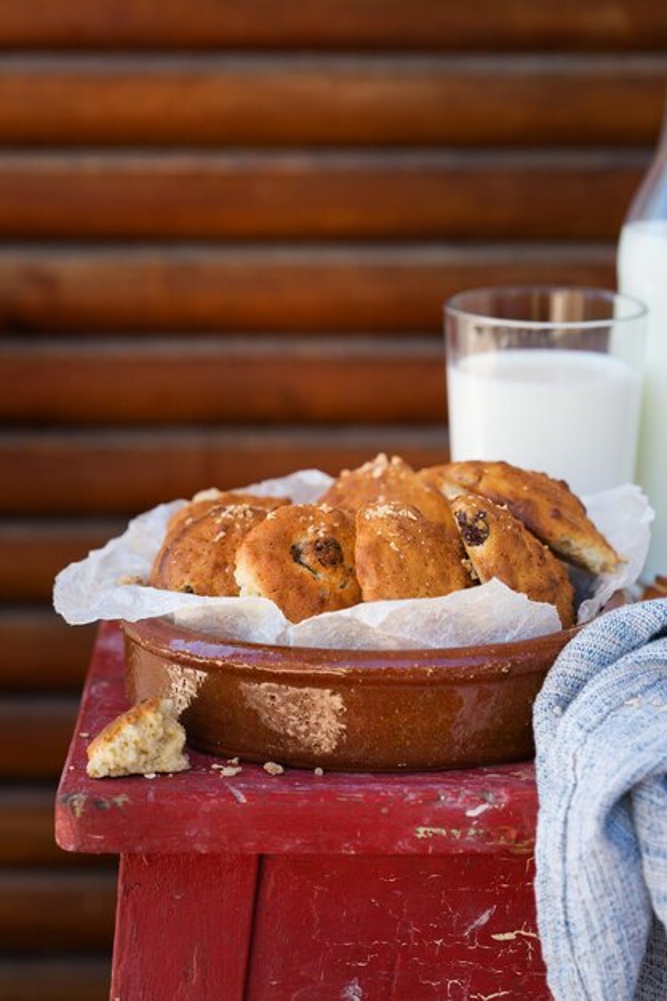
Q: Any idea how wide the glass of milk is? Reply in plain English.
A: About 3.8 inches.
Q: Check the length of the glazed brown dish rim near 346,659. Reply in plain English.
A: around 6.1 inches
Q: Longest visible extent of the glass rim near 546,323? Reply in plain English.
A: 3.8 inches.
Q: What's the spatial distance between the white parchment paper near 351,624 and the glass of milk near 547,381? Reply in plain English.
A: Estimated: 10.0 inches.
